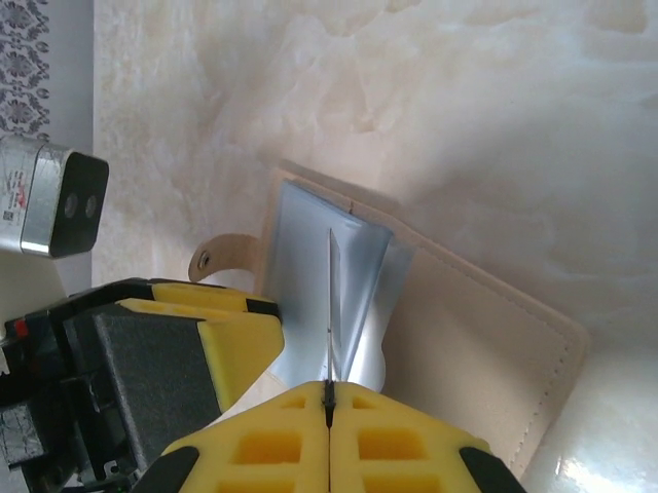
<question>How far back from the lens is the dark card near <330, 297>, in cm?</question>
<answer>16.7 cm</answer>
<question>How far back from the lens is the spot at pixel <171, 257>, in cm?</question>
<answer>32.7 cm</answer>
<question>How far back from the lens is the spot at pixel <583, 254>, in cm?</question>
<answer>10.7 cm</answer>
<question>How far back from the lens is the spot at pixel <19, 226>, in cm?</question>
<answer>14.3 cm</answer>
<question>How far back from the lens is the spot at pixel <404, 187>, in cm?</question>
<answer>15.0 cm</answer>
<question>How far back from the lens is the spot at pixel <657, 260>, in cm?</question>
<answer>9.5 cm</answer>
